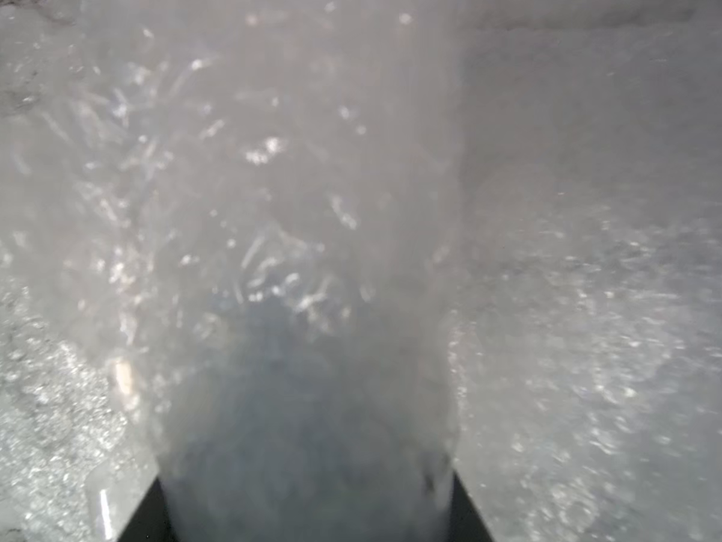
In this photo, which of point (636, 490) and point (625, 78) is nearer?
point (625, 78)

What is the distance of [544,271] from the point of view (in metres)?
0.215

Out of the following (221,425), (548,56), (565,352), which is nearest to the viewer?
(221,425)

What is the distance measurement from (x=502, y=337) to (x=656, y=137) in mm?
111

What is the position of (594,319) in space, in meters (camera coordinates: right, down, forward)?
(0.108, 0.020, 0.221)

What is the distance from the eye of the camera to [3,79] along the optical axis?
0.174 meters

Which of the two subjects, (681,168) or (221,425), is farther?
(681,168)

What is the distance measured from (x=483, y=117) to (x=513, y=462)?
0.160 metres

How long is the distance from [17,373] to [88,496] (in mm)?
77

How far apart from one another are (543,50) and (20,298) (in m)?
0.297

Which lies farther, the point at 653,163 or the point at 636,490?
the point at 636,490

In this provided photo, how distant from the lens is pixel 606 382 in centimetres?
22.6

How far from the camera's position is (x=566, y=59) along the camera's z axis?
202mm

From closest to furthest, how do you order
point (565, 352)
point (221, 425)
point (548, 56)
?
point (221, 425) < point (548, 56) < point (565, 352)

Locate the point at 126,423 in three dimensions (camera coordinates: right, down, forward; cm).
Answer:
(-13.0, 7.9, 21.3)

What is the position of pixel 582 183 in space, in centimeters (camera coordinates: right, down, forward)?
(10.2, -4.0, 21.0)

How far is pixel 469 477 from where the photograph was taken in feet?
0.752

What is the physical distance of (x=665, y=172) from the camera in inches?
8.36

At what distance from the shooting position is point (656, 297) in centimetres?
22.1

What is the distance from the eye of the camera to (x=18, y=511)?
217 millimetres

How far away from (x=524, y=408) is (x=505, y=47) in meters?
0.163

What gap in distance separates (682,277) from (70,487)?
1.087 feet

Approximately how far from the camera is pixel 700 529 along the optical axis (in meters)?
0.240
